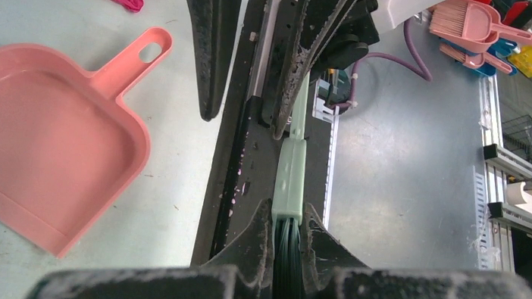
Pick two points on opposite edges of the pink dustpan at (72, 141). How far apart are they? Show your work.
Physical span ≈ 15.1 cm
Edge pixels: (72, 60), (72, 246)
Apparent span = 246 - 60 = 186 px
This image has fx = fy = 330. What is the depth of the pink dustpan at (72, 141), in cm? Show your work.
Distance = focal length * physical span / apparent span = 330 * 15.1 / 186 = 26.8 cm
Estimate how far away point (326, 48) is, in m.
0.337
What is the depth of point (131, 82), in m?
0.286
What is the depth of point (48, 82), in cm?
28.0
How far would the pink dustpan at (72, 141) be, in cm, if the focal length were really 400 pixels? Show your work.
Distance = focal length * physical span / apparent span = 400 * 15.1 / 186 = 32.5 cm
